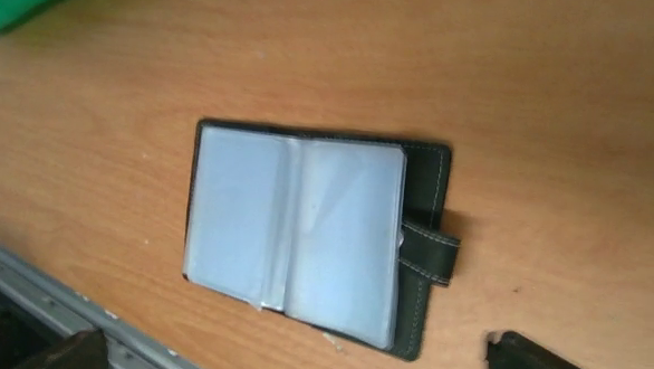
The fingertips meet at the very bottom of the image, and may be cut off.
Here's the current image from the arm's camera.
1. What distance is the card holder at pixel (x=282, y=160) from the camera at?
Around 0.237 meters.
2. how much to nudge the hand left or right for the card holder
0.008 meters to the left.
